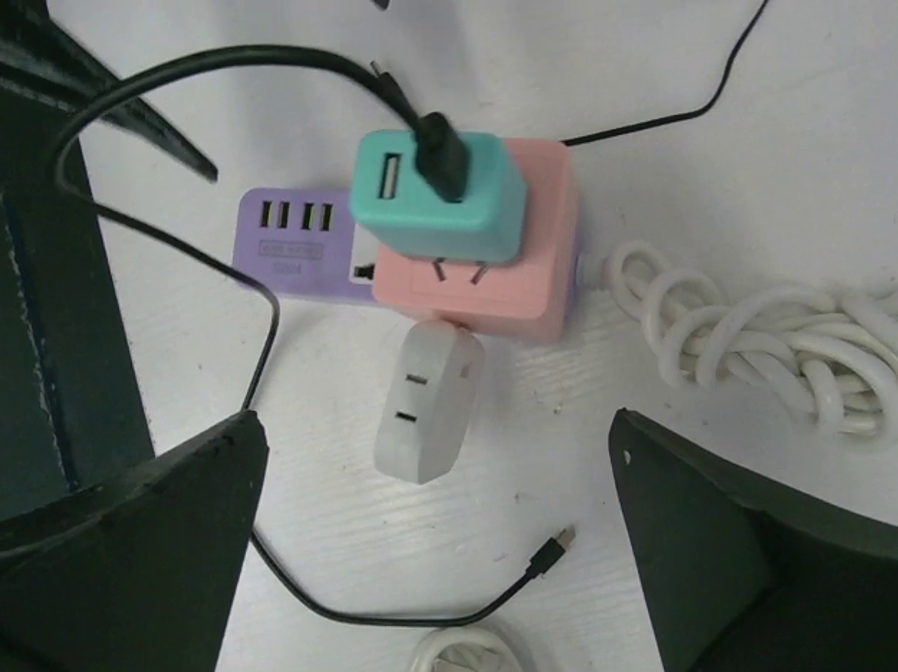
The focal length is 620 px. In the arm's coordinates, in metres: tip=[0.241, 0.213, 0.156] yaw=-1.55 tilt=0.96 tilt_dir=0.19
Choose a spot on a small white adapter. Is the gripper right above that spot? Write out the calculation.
Small white adapter: pixel (433, 391)
Going straight down, the gripper lands at: (518, 406)
Offset right in the image ≈ -0.015 m
Offset up in the image ≈ 0.007 m
Image right, in the arm's axes = (cos(yaw), sin(yaw)) = (cos(-1.55), sin(-1.55)) = (0.021, -1.000)
Image up, in the arm's axes = (-sin(yaw), cos(yaw)) = (1.000, 0.021)
Move = offset right * image right + offset up * image up = -0.015 * (0.021, -1.000) + 0.007 * (1.000, 0.021) = (0.007, 0.015) m
Target = tip + move = (0.241, 0.213) + (0.007, 0.015) = (0.248, 0.228) m
Length of the move = sqrt(0.007^2 + 0.015^2) = 0.017 m
Lined up (within 0.02 m)? 0.017 < 0.02, so yes
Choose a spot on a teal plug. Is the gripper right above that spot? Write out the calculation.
Teal plug: pixel (471, 229)
Going straight down, the gripper lands at: (518, 406)
Offset right in the image ≈ 0.008 m, ignoring height (the point only appears left of the landing spot because of the viewpoint)
Offset up in the image ≈ 0.047 m
Image right, in the arm's axes = (cos(yaw), sin(yaw)) = (cos(-1.55), sin(-1.55)) = (0.021, -1.000)
Image up, in the arm's axes = (-sin(yaw), cos(yaw)) = (1.000, 0.021)
Move = offset right * image right + offset up * image up = 0.008 * (0.021, -1.000) + 0.047 * (1.000, 0.021) = (0.047, -0.007) m
Target = tip + move = (0.241, 0.213) + (0.047, -0.007) = (0.288, 0.206) m
Length of the move = sqrt(0.047^2 + (-0.007)^2) = 0.048 m
Lined up (within 0.02 m)? 0.048 >= 0.02, so no
